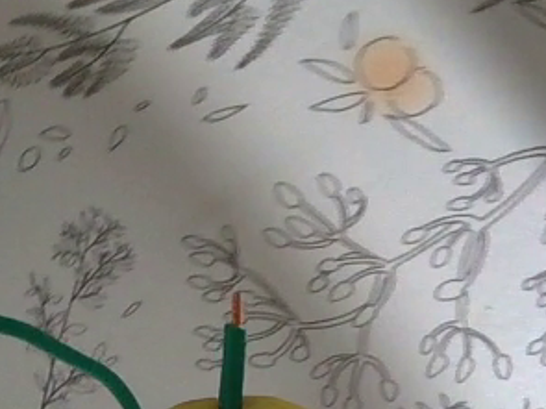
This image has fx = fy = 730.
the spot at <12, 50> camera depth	149mm.
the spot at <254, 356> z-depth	160mm.
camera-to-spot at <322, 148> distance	146mm.
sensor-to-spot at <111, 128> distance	151mm.
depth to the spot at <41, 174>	156mm.
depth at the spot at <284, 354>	159mm.
